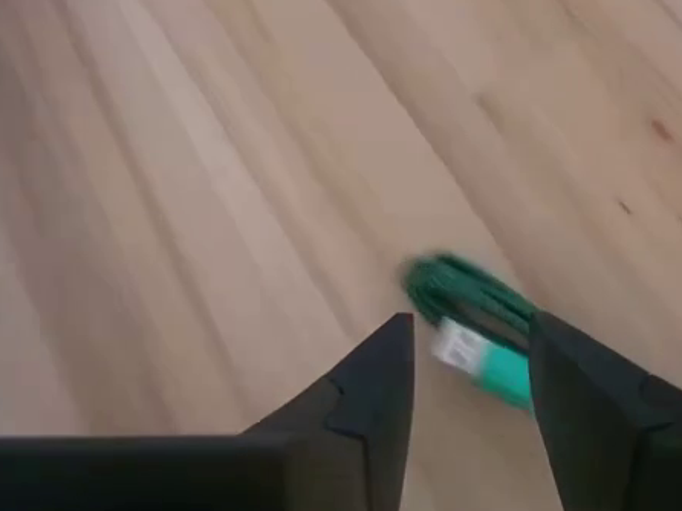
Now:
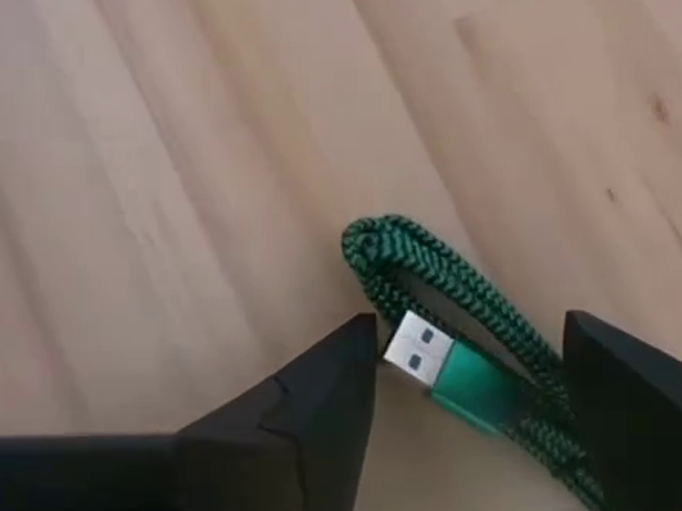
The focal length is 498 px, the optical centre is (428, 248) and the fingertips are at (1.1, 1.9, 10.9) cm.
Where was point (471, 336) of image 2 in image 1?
[504, 334]
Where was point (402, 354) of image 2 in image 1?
[448, 352]
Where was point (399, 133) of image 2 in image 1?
[440, 184]
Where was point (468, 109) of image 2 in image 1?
[493, 158]
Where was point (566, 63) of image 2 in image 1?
[571, 109]
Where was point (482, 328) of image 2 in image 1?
[511, 328]
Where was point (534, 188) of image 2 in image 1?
[556, 211]
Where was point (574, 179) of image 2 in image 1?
[590, 199]
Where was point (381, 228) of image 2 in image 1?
[431, 264]
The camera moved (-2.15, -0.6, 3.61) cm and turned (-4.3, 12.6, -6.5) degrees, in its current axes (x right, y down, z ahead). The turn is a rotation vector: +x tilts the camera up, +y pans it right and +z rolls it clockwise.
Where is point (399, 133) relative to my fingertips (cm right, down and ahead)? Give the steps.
Match in image 1: (440, 184)
Lens distortion: small
Without the rotation = (440, 184) rotated by (4.3, -12.6, 6.5) degrees = (339, 140)
Parallax in x = 339 − 399 = -60 px
Pixels from centre = 339 − 428 = -89 px
Depth = (focal length × move right − pixels from centre × move ahead) ÷ parallax = (498 × (-2.15) − (-89) × 3.61) ÷ (-60) = (-1070.7 − (-321.29)) ÷ (-60) = -749.41 ÷ (-60) = 12.5 cm
Right of the camera = (x − centre x) × depth ÷ focal length = (399 − 428) × 12.5 ÷ 498 = -0.7 cm
Down from the camera = (y − centre y) × depth ÷ focal length = (133 − 248) × 12.5 ÷ 498 = -2.9 cm
Offset = (right, down, depth) − fingertips = (-0.7, -2.9, 12.5) − (1.1, 1.9, 10.9) = (-1.8, -4.8, 1.6) cm
If I closed now, would that point be between the fingertips? no
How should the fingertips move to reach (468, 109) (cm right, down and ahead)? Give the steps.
Match in image 1: (493, 158)
Lens distortion: small
Without the rotation = (493, 158) rotated by (4.3, -12.6, 6.5) degrees = (395, 121)
Parallax in x = 395 − 468 = -73 px
Pixels from centre = 395 − 428 = -33 px
Depth = (focal length × move right − pixels from centre × move ahead) ÷ parallax = (498 × (-2.15) − (-33) × 3.61) ÷ (-73) = (-1070.7 − (-119.13)) ÷ (-73) = -951.57 ÷ (-73) = 13.0 cm
Right of the camera = (x − centre x) × depth ÷ focal length = (468 − 428) × 13.0 ÷ 498 = 1.0 cm
Down from the camera = (y − centre y) × depth ÷ focal length = (109 − 248) × 13.0 ÷ 498 = -3.6 cm
Offset = (right, down, depth) − fingertips = (1.0, -3.6, 13.0) − (1.1, 1.9, 10.9) = (-0.1, -5.5, 2.1) cm
If I closed now, would that point be between the fingertips? no
